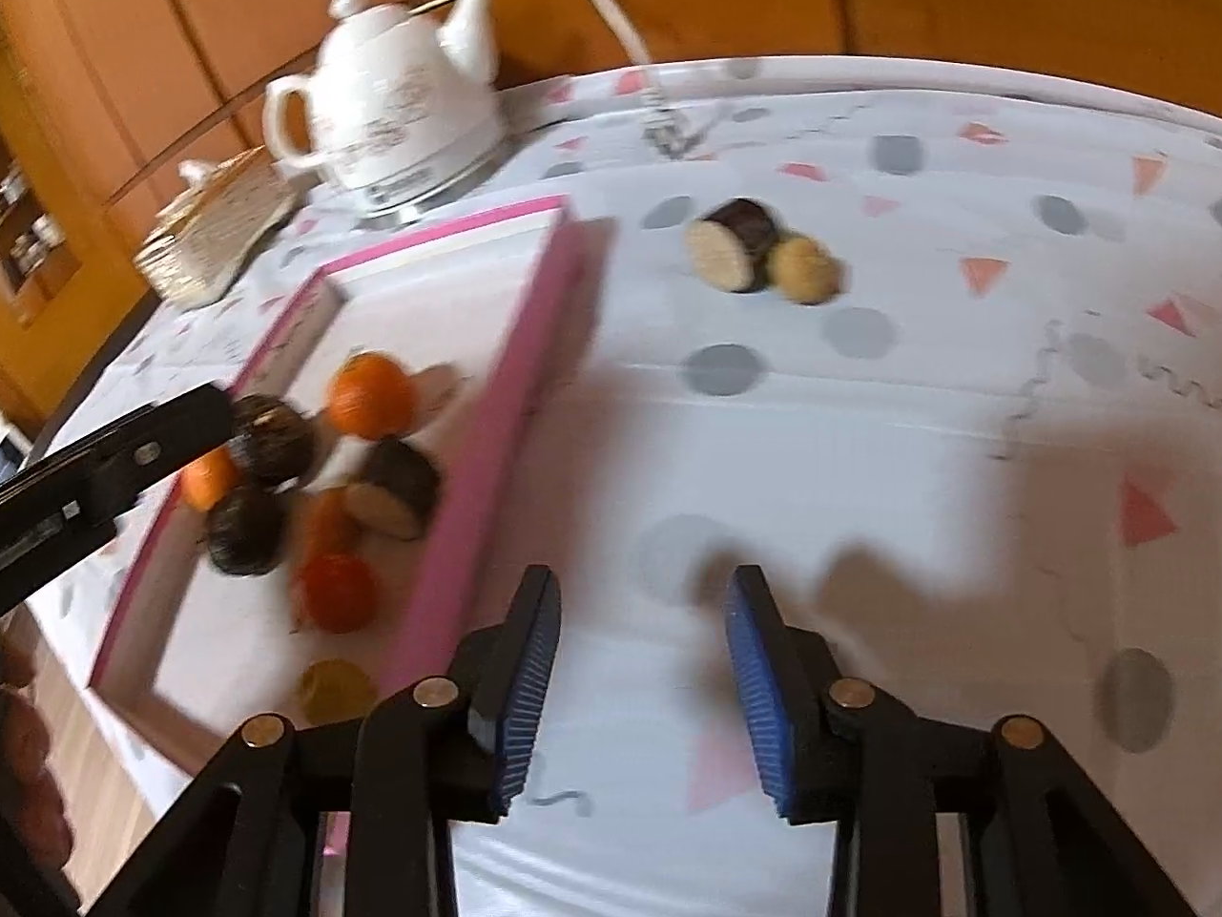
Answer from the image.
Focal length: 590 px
To be placed on the small round yellow-brown fruit seen at (805,272), does the patterned cloth seen at (1086,457) have to go down or up in the frame?
Answer:
up
Is the gripper opening of 80 mm wide enough to fit around the small round yellow-brown fruit seen at (805,272)?
Answer:
yes
The camera is staying still. Which way should the small round yellow-brown fruit seen at (805,272) move so it's centred from side to side in the photo?
Answer:
left
